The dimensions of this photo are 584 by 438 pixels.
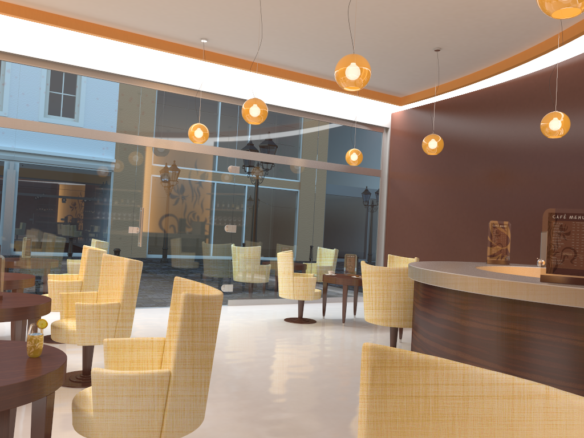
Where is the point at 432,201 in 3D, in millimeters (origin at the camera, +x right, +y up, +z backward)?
(2525, 324, -9120)

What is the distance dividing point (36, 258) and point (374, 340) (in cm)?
474

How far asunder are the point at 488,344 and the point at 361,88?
2230 millimetres

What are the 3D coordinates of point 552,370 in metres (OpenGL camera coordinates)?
(1.37, -0.80, -2.67)

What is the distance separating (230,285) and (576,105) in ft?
18.8

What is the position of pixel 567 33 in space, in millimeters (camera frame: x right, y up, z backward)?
(3408, 2294, -6251)

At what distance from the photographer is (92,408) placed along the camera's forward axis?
2.28 meters

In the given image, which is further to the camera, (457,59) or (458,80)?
(458,80)

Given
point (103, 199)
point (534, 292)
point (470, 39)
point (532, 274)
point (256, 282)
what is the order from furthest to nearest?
point (256, 282) > point (103, 199) > point (470, 39) > point (532, 274) > point (534, 292)

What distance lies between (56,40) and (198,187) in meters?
2.90

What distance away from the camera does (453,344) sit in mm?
3189

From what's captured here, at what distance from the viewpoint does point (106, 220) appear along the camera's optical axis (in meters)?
7.51

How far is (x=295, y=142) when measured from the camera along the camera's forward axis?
917 centimetres

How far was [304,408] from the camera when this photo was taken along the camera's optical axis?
3764 millimetres

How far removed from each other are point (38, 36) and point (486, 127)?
6.78 metres

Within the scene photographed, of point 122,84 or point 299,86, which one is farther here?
point 299,86

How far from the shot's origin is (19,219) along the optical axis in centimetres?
693

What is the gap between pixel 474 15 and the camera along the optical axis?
604 cm

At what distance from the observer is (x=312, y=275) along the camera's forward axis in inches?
304

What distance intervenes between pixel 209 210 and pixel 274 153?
1.59 metres

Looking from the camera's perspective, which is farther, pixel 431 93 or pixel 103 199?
pixel 431 93

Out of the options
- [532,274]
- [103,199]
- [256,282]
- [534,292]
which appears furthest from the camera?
[256,282]

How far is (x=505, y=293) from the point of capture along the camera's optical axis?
282 cm
